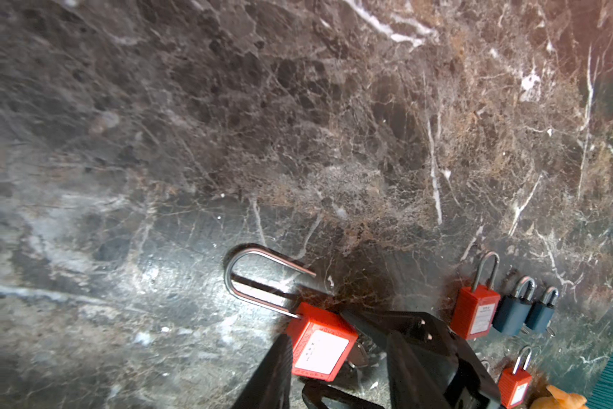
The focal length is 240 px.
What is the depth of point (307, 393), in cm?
18.3
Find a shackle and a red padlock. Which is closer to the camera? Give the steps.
Shackle: pixel (254, 250), depth ≈ 14.9 cm
Red padlock: pixel (515, 379), depth ≈ 33.1 cm
Depths: 14.9 < 33.1
Closer to the camera: shackle
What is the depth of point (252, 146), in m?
0.135
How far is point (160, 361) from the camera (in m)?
0.143
